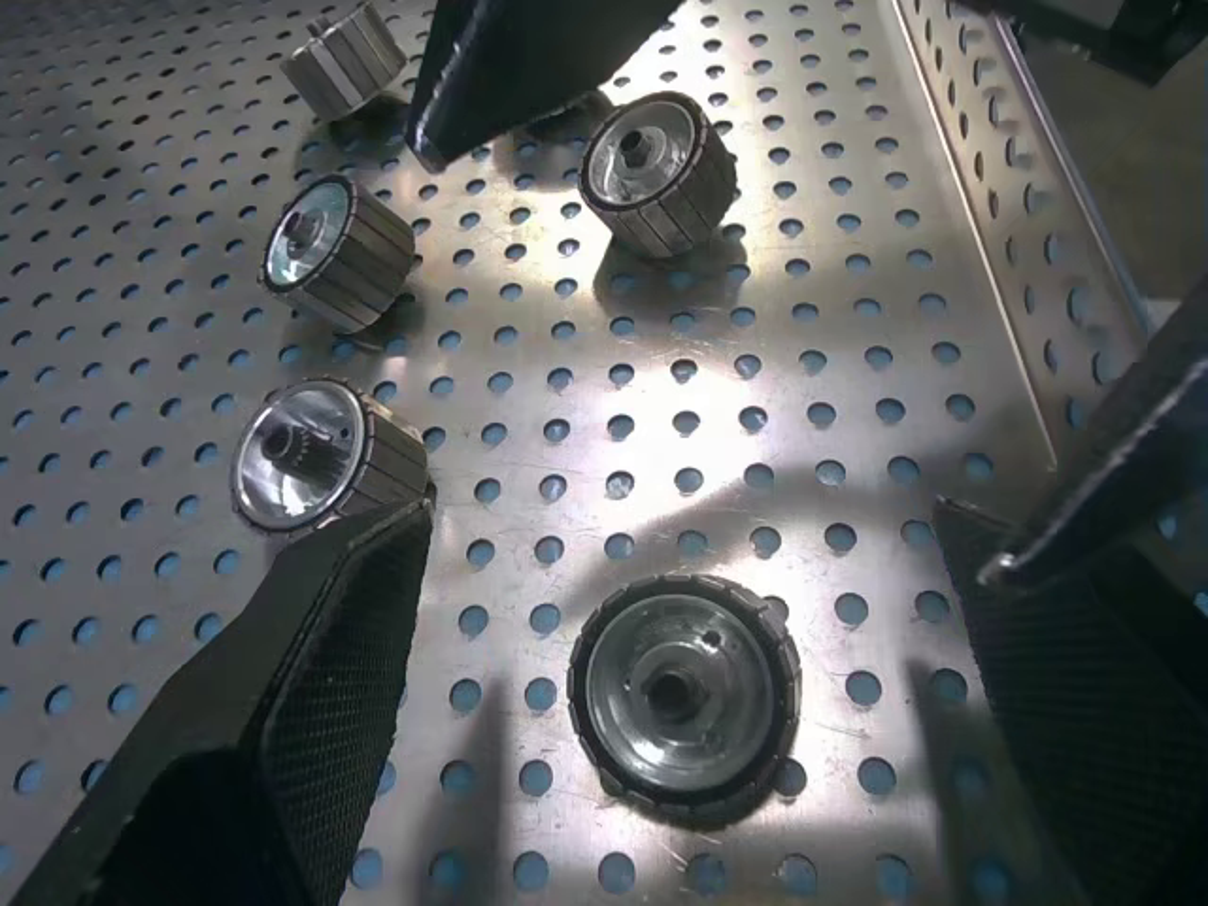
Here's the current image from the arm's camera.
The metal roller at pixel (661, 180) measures 3.3 centimeters across.
